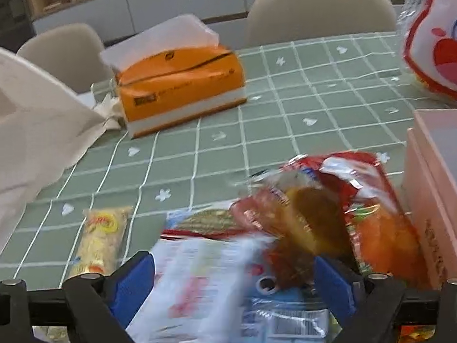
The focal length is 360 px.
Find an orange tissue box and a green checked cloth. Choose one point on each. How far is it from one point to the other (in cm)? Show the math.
Orange tissue box: at (181, 79), depth: about 41.3 cm
Green checked cloth: at (277, 98), depth: about 44.7 cm
Gap in the image plane: about 11.9 cm
Depth gap = 44.7 - 41.3 = 3.4 cm
Total distance = sqrt(gap in the image plane^2 + depth gap^2) = sqrt(11.9^2 + 3.4^2) = 12.4 cm
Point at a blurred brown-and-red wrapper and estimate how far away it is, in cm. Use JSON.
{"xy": [296, 229], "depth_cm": 19.5}
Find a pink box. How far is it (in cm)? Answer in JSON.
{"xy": [436, 233], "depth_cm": 17.6}
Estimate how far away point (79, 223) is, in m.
0.298
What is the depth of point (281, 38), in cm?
81.5
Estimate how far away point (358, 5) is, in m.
0.752
